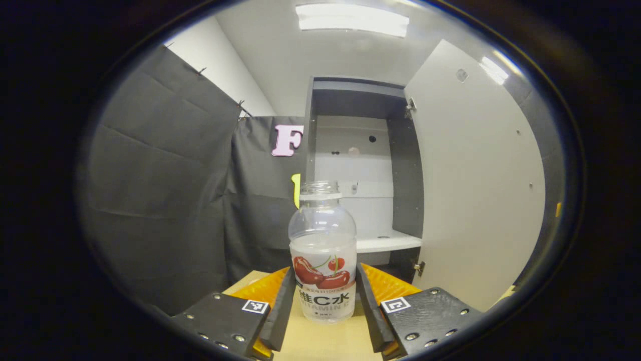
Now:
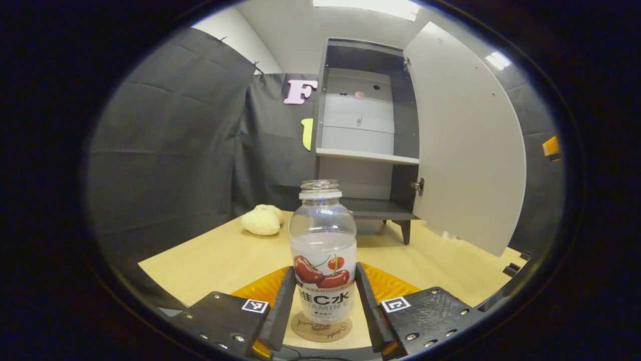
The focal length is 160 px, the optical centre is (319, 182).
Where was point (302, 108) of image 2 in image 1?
[292, 161]
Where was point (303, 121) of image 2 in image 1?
[294, 177]
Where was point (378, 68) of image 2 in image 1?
[373, 116]
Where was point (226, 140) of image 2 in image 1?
[213, 200]
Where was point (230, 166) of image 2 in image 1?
[220, 226]
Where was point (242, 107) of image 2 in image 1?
[228, 159]
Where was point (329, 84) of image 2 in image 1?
[318, 139]
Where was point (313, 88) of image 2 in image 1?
[302, 136]
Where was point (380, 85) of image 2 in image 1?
[377, 135]
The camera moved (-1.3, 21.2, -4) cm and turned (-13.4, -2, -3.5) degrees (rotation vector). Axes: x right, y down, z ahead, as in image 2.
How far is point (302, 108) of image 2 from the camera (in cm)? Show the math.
Same point in image 1: (292, 161)
Lens distortion: too large to triangulate
Depth ≈ 118.3 cm
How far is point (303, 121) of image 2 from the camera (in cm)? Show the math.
Same point in image 1: (294, 177)
Lens distortion: too large to triangulate
Depth ≈ 117.1 cm
